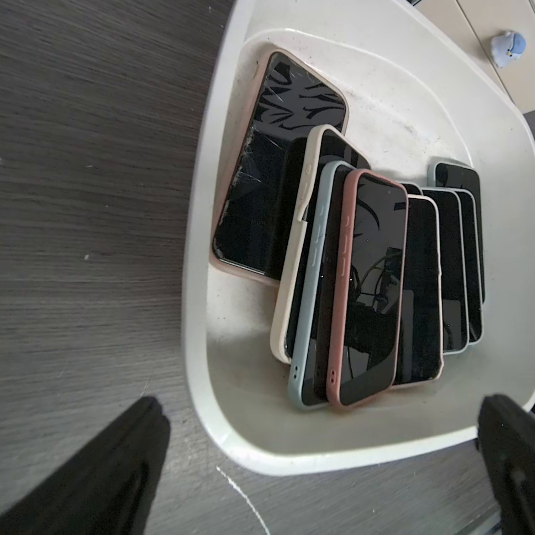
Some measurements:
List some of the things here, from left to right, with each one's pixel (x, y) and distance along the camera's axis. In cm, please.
smartphone: [251, 229], 21.4 cm
smartphone: [308, 373], 20.0 cm
smartphone: [325, 144], 22.9 cm
smartphone: [366, 314], 22.8 cm
smartphone: [420, 357], 27.3 cm
smartphone: [441, 174], 35.6 cm
smartphone: [456, 331], 31.4 cm
smartphone: [470, 232], 35.0 cm
small blue figurine: [508, 46], 34.9 cm

